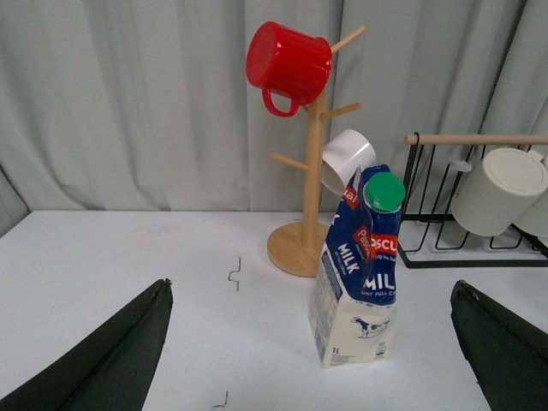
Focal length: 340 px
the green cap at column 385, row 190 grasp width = 3.0cm
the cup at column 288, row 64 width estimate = 8.7cm
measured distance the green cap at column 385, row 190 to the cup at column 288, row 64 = 15.9cm
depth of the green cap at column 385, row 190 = 26.5cm
